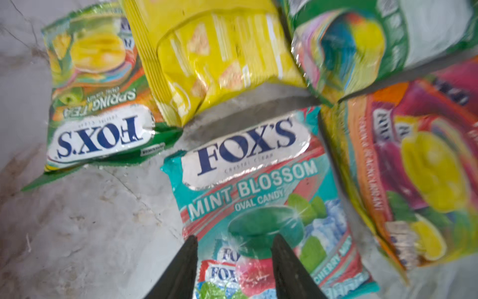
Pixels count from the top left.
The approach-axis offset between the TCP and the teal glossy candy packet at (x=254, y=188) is 4 centimeters.
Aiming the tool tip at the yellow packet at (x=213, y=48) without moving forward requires 2 centimeters to the left and 9 centimeters up.
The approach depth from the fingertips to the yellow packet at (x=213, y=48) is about 7 centimeters.
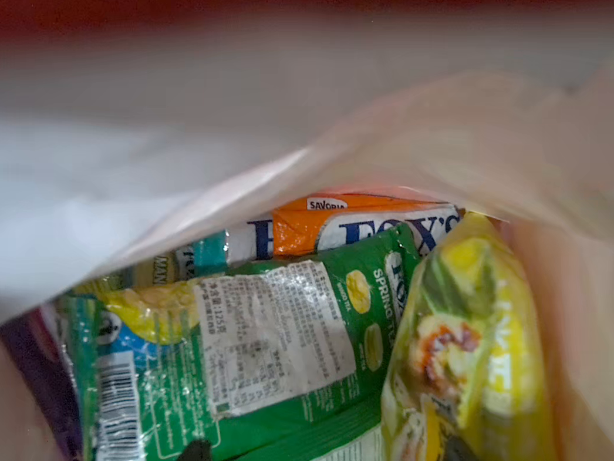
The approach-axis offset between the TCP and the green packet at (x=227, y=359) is 4 centimeters.
